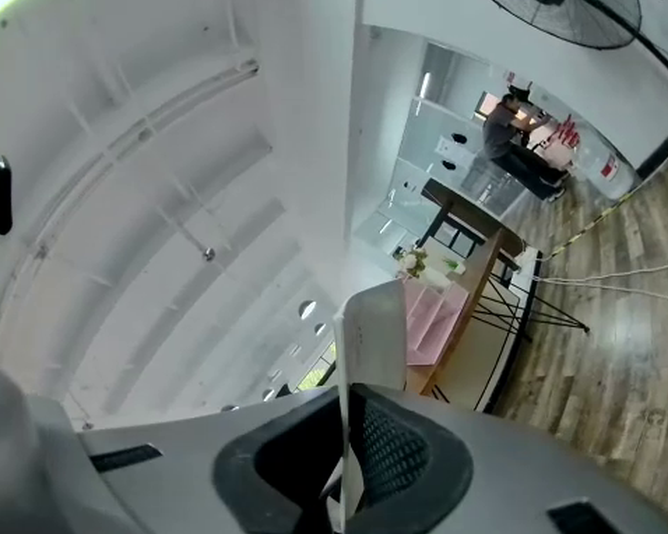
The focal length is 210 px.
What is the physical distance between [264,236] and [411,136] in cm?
330.1

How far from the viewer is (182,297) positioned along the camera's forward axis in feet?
10.388

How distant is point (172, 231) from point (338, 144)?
2.316 metres

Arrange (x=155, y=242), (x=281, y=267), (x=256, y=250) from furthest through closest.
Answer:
(x=281, y=267) > (x=256, y=250) > (x=155, y=242)

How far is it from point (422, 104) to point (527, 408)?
3921mm

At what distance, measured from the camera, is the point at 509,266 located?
5.023 ft

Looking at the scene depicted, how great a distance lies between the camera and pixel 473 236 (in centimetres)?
164.5

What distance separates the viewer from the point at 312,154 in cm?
249.7

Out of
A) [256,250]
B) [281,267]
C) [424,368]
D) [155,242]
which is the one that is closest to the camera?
[424,368]

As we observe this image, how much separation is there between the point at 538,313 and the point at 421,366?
1167mm

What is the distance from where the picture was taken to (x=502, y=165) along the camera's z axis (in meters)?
1.720

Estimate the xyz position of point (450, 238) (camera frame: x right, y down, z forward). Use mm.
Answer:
(998, -257, 1654)

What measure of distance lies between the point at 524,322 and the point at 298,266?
15.999 ft

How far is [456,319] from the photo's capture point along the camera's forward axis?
26.72 inches

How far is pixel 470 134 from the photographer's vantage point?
2.625 m

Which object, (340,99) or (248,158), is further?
(248,158)

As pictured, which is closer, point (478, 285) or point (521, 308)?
point (478, 285)

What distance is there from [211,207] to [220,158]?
681mm

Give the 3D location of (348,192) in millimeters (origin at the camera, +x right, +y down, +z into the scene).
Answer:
(190, -1009, 2760)

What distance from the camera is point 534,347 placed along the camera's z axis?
3.126 ft

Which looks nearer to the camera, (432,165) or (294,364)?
(432,165)

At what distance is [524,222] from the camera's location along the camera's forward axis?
7.215ft

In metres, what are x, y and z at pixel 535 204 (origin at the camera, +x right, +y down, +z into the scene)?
(2.724, -0.900, 2.120)
